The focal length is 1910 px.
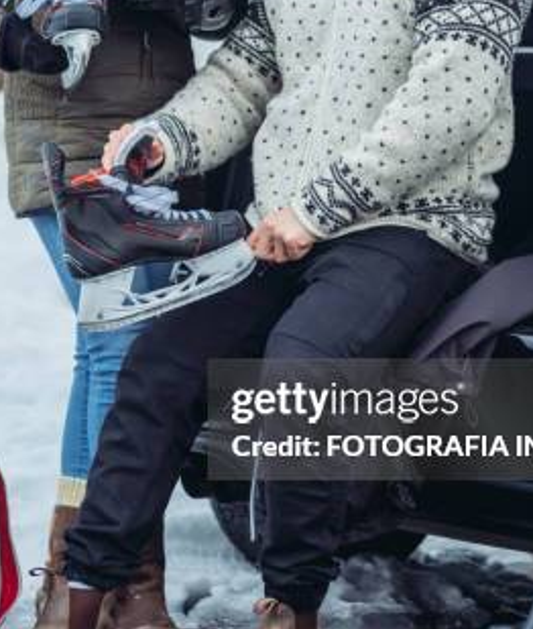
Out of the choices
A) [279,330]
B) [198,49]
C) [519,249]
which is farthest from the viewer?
[198,49]

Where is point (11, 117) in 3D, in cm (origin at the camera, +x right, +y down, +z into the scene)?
(-52, -40, 382)

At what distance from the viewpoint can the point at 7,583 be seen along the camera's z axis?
370 centimetres

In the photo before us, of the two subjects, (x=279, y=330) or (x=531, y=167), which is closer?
(x=279, y=330)

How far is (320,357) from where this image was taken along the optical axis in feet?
10.9

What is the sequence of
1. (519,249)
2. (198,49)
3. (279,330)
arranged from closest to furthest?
(279,330)
(519,249)
(198,49)

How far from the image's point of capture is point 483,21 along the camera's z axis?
3385 millimetres

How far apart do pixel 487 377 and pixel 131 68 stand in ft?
3.07

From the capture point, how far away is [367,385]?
342 cm

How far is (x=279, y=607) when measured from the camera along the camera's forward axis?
3390 millimetres

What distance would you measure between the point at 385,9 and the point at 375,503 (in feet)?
3.03

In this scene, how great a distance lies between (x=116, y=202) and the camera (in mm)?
3486

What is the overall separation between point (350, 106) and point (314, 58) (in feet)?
0.52

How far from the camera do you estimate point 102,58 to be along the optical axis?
374cm

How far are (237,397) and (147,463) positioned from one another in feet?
0.70

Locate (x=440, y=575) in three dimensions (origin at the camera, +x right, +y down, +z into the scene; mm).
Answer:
(427, 639, 4749)

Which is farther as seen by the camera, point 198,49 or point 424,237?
point 198,49

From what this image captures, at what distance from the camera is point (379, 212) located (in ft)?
11.2

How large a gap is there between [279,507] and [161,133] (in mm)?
794

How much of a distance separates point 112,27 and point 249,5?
0.91 ft

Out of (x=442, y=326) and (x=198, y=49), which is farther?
(x=198, y=49)

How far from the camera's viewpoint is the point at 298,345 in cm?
332

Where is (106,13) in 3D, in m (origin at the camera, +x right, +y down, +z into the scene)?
(-0.30, -0.57, 3.56)
